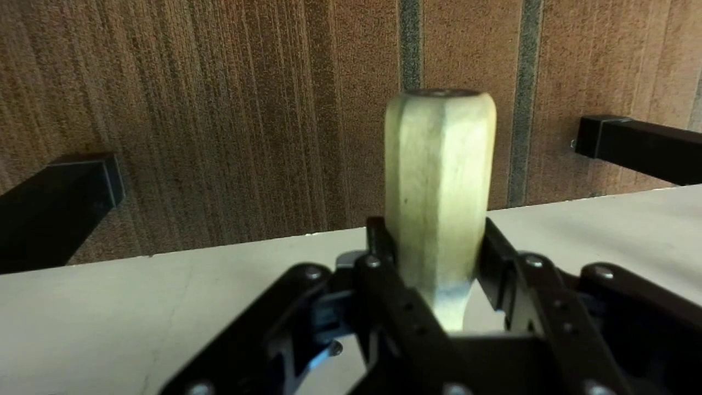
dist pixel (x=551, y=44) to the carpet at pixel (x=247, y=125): 79 centimetres.
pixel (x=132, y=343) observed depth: 26 centimetres.
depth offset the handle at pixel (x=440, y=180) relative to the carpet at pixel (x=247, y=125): -79 centimetres.
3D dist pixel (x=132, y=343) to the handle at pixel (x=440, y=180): 24 centimetres.
